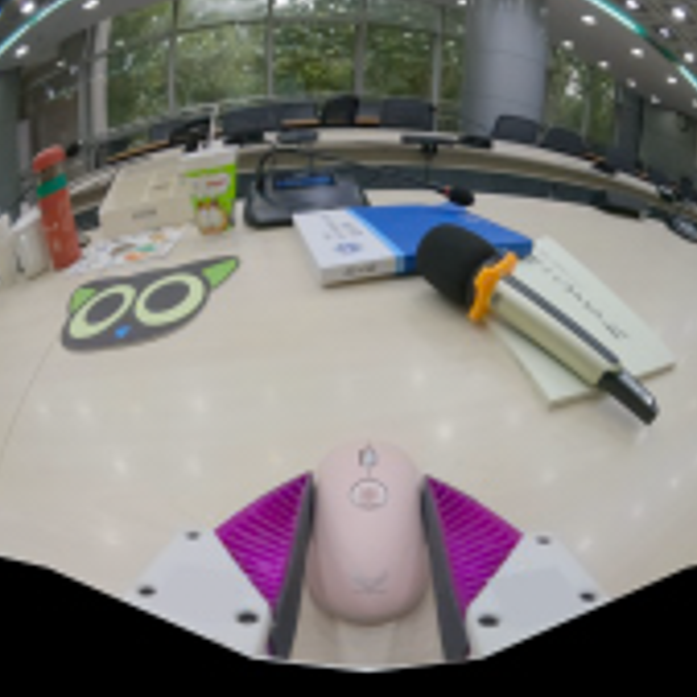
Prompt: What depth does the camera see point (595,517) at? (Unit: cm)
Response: 16.8 cm

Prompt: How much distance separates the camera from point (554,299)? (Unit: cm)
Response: 35.4 cm

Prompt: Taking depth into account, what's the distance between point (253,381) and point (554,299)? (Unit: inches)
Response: 12.7 in

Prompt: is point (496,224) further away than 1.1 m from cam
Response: no

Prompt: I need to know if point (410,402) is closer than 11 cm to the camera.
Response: no

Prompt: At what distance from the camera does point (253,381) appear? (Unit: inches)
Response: 10.7 in

